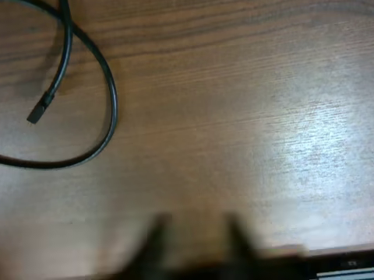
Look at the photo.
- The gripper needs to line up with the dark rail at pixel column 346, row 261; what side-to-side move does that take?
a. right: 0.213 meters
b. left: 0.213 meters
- a. right: 0.213 meters
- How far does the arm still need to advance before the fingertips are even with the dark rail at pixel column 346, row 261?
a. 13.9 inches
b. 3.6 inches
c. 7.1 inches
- c. 7.1 inches
